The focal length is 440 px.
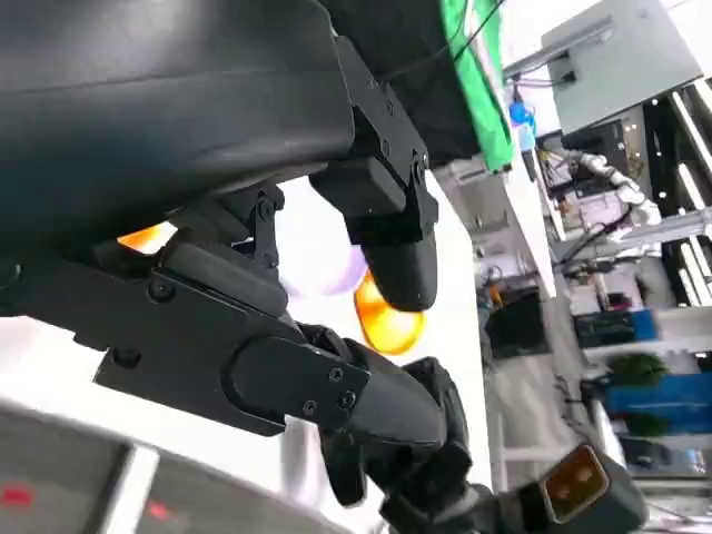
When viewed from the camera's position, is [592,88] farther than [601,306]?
No

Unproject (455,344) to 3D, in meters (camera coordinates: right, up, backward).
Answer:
(0.142, -0.115, -0.667)

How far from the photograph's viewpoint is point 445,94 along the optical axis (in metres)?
0.941

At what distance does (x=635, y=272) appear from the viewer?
4.598 m

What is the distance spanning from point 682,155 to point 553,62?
13.684ft

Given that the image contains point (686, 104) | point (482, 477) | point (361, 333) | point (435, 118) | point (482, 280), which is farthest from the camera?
point (686, 104)

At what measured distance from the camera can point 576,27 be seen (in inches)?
55.93

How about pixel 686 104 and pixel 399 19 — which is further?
pixel 686 104

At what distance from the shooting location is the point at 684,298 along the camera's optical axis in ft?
14.040

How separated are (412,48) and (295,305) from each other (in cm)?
71.1

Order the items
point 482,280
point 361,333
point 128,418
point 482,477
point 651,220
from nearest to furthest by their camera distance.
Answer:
point 128,418 → point 361,333 → point 482,477 → point 651,220 → point 482,280

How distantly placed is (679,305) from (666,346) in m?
0.434

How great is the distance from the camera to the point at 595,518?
0.254m

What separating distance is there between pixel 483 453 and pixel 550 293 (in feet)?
2.943

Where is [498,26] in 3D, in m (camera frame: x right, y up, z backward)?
(0.424, 0.754, -1.344)

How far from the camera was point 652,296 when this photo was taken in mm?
4458

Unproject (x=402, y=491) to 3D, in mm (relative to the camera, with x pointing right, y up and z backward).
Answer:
(24, -132, -257)

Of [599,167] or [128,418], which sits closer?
[128,418]

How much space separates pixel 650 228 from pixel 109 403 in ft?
7.941

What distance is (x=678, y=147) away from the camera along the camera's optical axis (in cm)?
461.4

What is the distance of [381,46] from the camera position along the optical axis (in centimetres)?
87.1

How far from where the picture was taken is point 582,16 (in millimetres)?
1450

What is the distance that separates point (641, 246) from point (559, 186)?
1.941 feet
